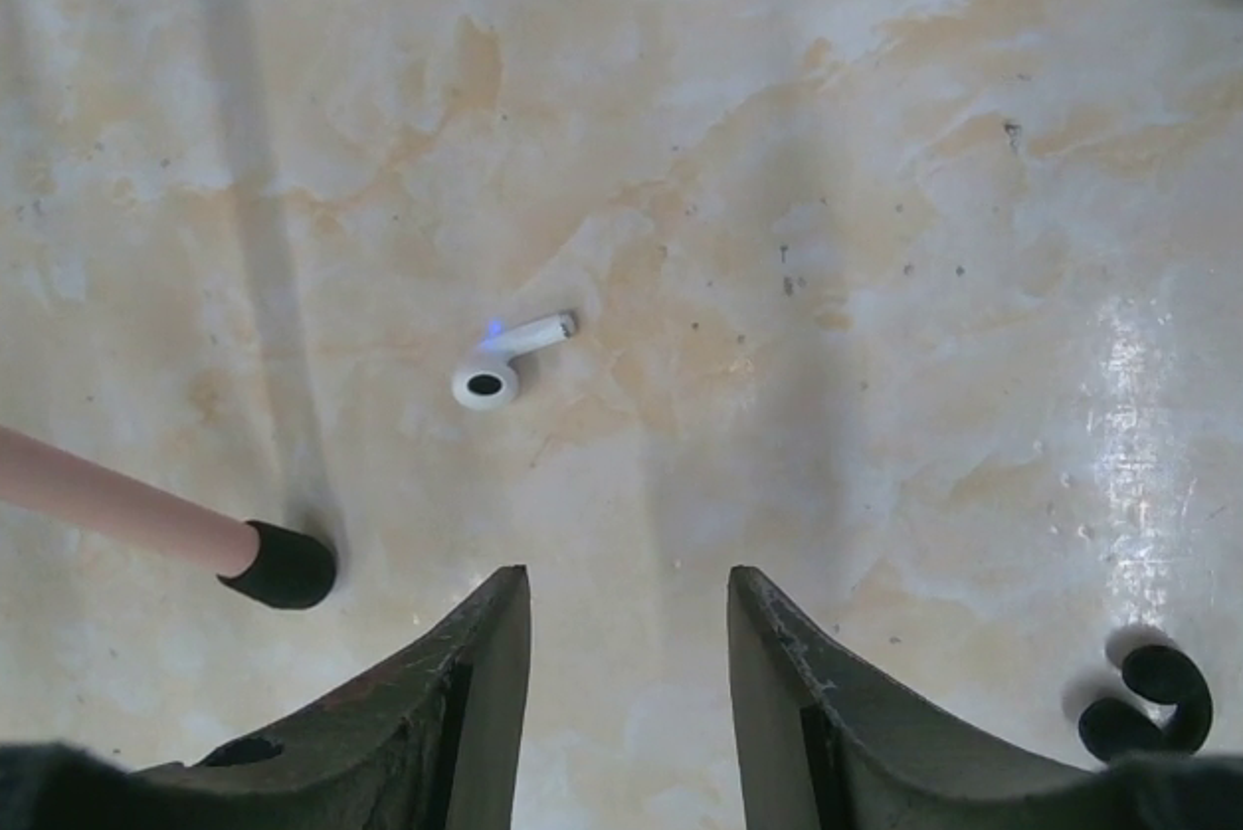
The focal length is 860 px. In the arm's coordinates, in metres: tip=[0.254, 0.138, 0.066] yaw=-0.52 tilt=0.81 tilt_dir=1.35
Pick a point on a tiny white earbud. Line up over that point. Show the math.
Tiny white earbud: at (485, 379)
Going straight down, the gripper lands at: (700, 532)
Offset right in the picture ~ -0.053 m
Offset up in the picture ~ 0.034 m
Picture right, in the arm's axes = (cos(yaw), sin(yaw)) = (cos(-0.52), sin(-0.52)) = (0.868, -0.497)
Picture up, in the arm's axes = (-sin(yaw), cos(yaw)) = (0.497, 0.868)
Move = offset right * picture right + offset up * picture up = -0.053 * (0.868, -0.497) + 0.034 * (0.497, 0.868) = (-0.029, 0.056) m
New position = tip + move = (0.254, 0.138) + (-0.029, 0.056) = (0.225, 0.194) m
Length of the move = sqrt((-0.029)**2 + 0.056**2) = 0.063 m
Lined up before moving (within 0.02 m)? 0.063 >= 0.02, so no
